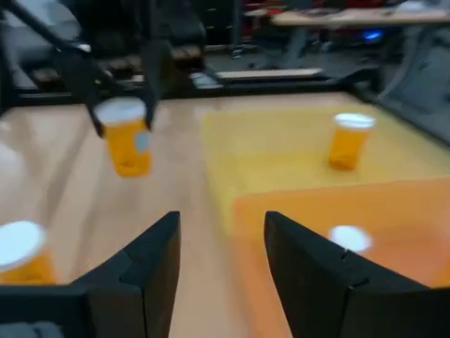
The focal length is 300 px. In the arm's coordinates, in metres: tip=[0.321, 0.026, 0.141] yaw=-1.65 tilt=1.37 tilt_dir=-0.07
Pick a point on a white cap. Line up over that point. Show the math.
White cap: pixel (10, 244)
Where the gripper would land: below the image
Gap right in the image ≈ -0.151 m
Gap up in the image ≈ 0.078 m
Image right, in the arm's axes = (cos(yaw), sin(yaw)) = (cos(-1.65), sin(-1.65)) = (-0.079, -0.997)
Image up, in the arm's axes = (-sin(yaw), cos(yaw)) = (0.997, -0.079)
Move = gap right · image right + gap up · image up = -0.151 · (-0.079, -0.997) + 0.078 · (0.997, -0.079) = (0.090, 0.144) m
New position = tip + move = (0.321, 0.026) + (0.090, 0.144) = (0.411, 0.170) m
Distance to move = √(0.090² + 0.144²) = 0.170 m
Lined up already (within 0.02 m)? 0.170 ≥ 0.02, so no
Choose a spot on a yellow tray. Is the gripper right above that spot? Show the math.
Yellow tray: pixel (267, 145)
Where the gripper would land: below the image
Gap right in the image ≈ 0.093 m
Gap up in the image ≈ 0.318 m
Image right, in the arm's axes = (cos(yaw), sin(yaw)) = (cos(-1.65), sin(-1.65)) = (-0.079, -0.997)
Image up, in the arm's axes = (-sin(yaw), cos(yaw)) = (0.997, -0.079)
Move = gap right · image right + gap up · image up = 0.093 · (-0.079, -0.997) + 0.318 · (0.997, -0.079) = (0.310, -0.118) m
New position = tip + move = (0.321, 0.026) + (0.310, -0.118) = (0.631, -0.092) m
Distance to move = √(0.310² + (-0.118)²) = 0.332 m
Lined up (within 0.02 m)? 0.332 ≥ 0.02, so no
